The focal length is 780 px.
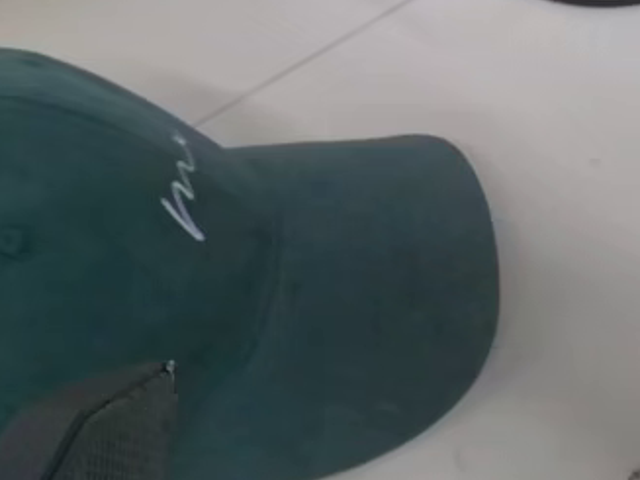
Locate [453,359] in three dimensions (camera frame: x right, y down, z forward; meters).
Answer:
(0.046, 0.042, 0.265)

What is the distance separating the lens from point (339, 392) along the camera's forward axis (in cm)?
25.4

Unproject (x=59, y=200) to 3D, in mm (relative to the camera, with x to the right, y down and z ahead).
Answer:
(-66, -10, 203)

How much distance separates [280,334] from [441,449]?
2.57 inches

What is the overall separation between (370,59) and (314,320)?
18.0 centimetres

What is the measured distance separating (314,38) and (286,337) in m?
0.21

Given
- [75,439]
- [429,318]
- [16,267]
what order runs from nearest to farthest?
[75,439] → [16,267] → [429,318]

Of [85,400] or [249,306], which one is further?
[249,306]

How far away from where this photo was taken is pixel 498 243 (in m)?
0.30

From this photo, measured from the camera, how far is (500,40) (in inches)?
14.77

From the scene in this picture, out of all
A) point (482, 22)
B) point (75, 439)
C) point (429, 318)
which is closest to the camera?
point (75, 439)

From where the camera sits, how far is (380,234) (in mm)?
276

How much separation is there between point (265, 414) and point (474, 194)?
125mm

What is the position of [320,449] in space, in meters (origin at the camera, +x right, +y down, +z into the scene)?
(0.000, 0.069, 0.252)

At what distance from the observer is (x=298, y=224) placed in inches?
10.45

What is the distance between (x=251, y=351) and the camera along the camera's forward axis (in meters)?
0.24

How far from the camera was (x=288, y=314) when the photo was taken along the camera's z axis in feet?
0.82

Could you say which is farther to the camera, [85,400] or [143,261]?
[143,261]

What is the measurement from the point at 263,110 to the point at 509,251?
0.485 ft

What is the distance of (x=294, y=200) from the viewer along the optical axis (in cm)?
27.3

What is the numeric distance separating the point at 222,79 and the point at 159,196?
197 mm

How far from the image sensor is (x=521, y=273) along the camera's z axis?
290mm
